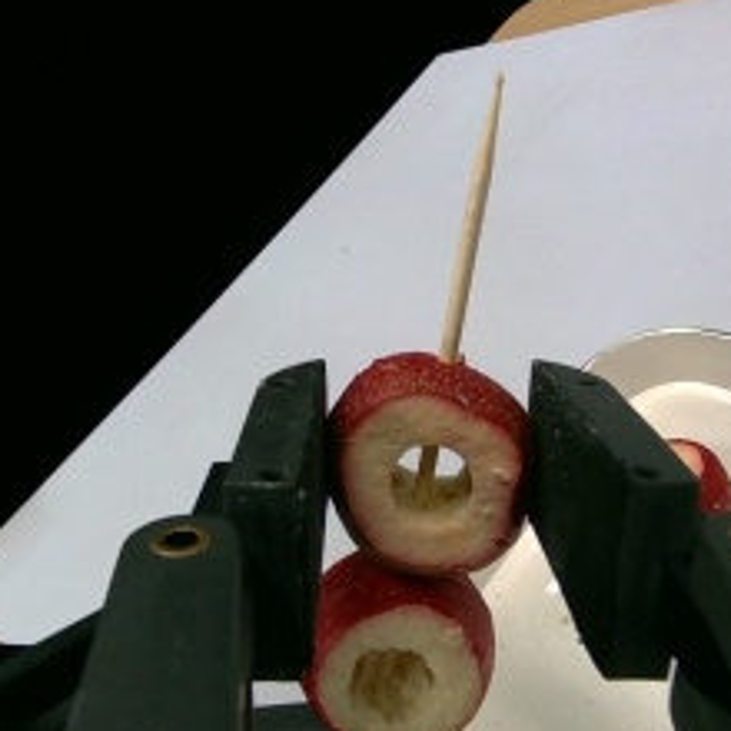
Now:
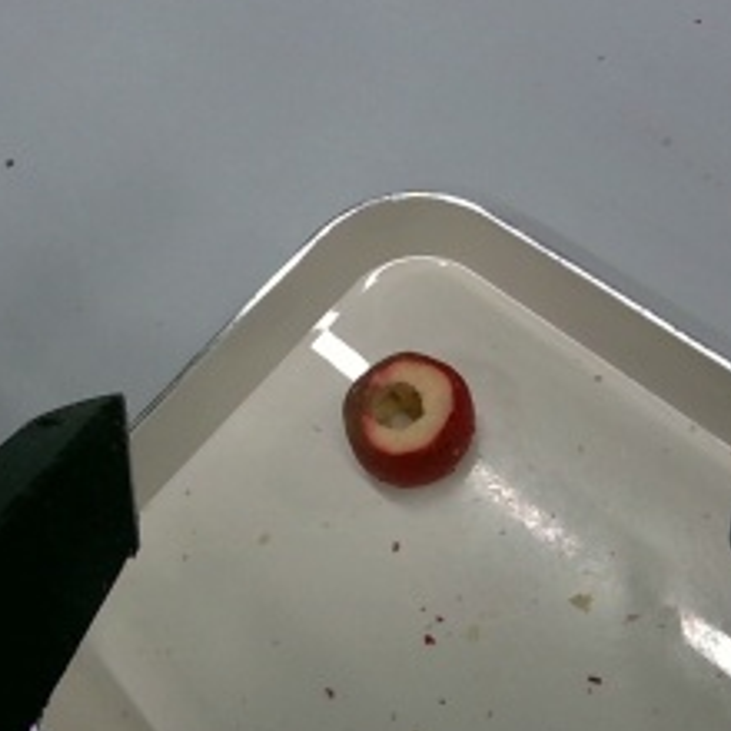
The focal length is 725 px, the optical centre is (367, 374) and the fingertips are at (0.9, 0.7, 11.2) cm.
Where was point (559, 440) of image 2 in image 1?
out of view
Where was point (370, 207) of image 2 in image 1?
[607, 352]
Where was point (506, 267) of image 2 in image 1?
out of view
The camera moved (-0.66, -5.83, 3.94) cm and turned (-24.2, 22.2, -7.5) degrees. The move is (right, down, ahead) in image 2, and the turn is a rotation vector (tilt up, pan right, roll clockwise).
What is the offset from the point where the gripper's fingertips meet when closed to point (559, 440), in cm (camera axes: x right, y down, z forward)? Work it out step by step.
In image 1: out of view, so can't triangulate
Depth by eye ≈ 16.3 cm
Right of the camera = (x - centre x) × depth / focal length = (559 - 367) × 16.3 / 725 = 4.3 cm
Down from the camera = (y - centre y) × depth / focal length = (440 - 374) × 16.3 / 725 = 1.5 cm
Offset = (right, down, depth) - fingertips = (4.3, 1.5, 16.3) - (0.9, 0.7, 11.2) = (3.4, 0.8, 5.1) cm
Would closing now pinch that exact spot? no
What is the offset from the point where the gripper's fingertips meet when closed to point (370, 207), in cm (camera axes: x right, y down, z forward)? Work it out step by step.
In image 1: (607, 352)
Lens distortion: small
With the camera's turn undone = (607, 352) rotated by (24.2, -22.2, 7.5) degrees = (346, 44)
Disparity in y = 44 - 207 = -163 px
Pixels from centre = 44 - 374 = -330 px
Depth = (focal length × move down - pixels from centre × move ahead) / disparity = (725 × (-5.83) - (-330) × 3.94) / (-163) = (-4226.75 - (-1300.2)) / (-163) = -2926.55 / (-163) = 18.0 cm
Right of the camera = (x - centre x) × depth / focal length = (370 - 367) × 18.0 / 725 = 0.1 cm
Down from the camera = (y - centre y) × depth / focal length = (207 - 374) × 18.0 / 725 = -4.1 cm
Offset = (right, down, depth) - fingertips = (0.1, -4.1, 18.0) - (0.9, 0.7, 11.2) = (-0.8, -4.8, 6.8) cm
Would closing now pinch that exact spot? no
